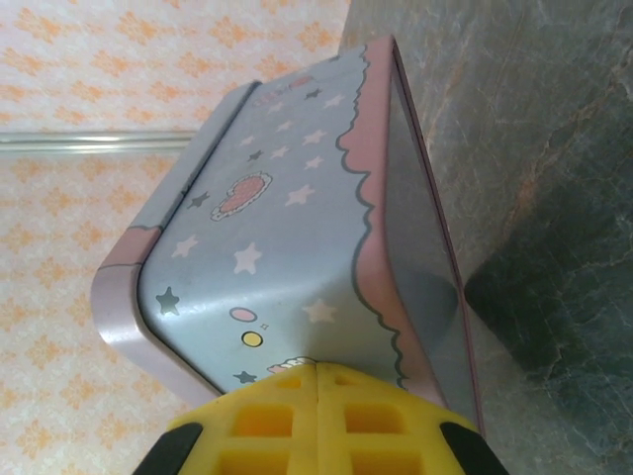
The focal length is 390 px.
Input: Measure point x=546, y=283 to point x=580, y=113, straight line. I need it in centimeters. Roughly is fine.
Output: 7 cm
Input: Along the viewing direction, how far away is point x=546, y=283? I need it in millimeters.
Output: 174 mm
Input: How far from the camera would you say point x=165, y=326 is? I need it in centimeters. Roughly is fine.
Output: 9 cm
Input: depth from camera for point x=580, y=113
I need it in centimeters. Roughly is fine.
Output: 15 cm
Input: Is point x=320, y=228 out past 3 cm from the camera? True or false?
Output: true
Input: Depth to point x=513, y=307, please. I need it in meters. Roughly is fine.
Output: 0.20 m
